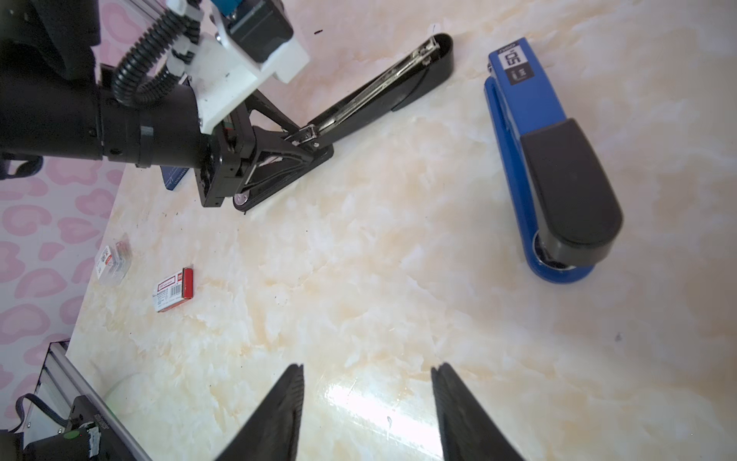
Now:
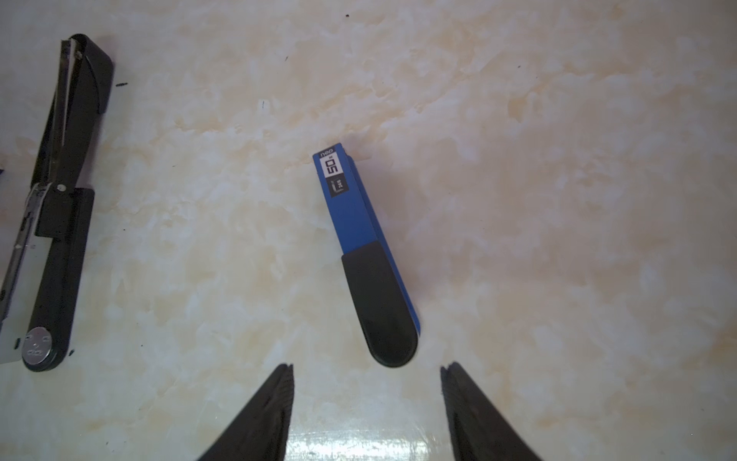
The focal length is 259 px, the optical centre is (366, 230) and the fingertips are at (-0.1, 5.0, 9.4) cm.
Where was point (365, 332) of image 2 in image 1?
[549, 213]
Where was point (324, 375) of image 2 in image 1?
[462, 286]
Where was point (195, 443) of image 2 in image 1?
[333, 315]
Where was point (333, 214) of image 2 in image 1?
[512, 103]
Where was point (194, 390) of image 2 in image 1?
[340, 273]
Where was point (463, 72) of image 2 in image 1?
out of view
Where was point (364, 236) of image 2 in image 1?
[552, 118]
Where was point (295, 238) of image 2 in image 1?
[450, 151]
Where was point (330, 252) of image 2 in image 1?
[486, 165]
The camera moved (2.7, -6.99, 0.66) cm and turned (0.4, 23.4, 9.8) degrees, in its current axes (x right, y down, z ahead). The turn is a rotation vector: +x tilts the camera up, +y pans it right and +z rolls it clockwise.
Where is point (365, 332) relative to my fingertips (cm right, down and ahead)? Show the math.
In image 1: (549, 213)
Lens distortion: small
Without the rotation = (549, 213) rotated by (-0.4, -23.4, -9.8) degrees = (416, 200)
Parallax in y = 200 − 332 = -132 px
Pixels from centre = 200 − 230 = -30 px
Depth = (focal length × move down − pixels from centre × move ahead) ÷ parallax = (259 × (-6.99) − (-30) × 0.66) ÷ (-132) = (-1810.41 − (-19.8)) ÷ (-132) = -1790.61 ÷ (-132) = 13.6 cm
Right of the camera ≈ -0.1 cm
Down from the camera ≈ 5.0 cm
Offset = (right, down, depth) − fingertips = (-0.1, 5.0, 13.6) − (-0.1, 5.0, 9.4) = (0.0, 0.0, 4.2) cm
Is that point where the fingertips would close? no
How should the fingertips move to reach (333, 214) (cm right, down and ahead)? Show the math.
In image 1: (512, 103)
Lens distortion: small
Without the rotation = (512, 103) rotated by (-0.4, -23.4, -9.8) degrees = (374, 107)
Parallax in y = 107 − 214 = -107 px
Pixels from centre = 107 − 230 = -123 px
Depth = (focal length × move down − pixels from centre × move ahead) ÷ parallax = (259 × (-6.99) − (-123) × 0.66) ÷ (-107) = (-1810.41 − (-81.18)) ÷ (-107) = -1729.23 ÷ (-107) = 16.2 cm
Right of the camera = (x − centre x) × depth ÷ focal length = (333 − 366) × 16.2 ÷ 259 = -2.1 cm
Down from the camera = (y − centre y) × depth ÷ focal length = (214 − 230) × 16.2 ÷ 259 = -1.0 cm
Offset = (right, down, depth) − fingertips = (-2.1, -1.0, 16.2) − (-0.1, 5.0, 9.4) = (-2.0, -6.0, 6.8) cm
Is that point where the fingertips would close? no
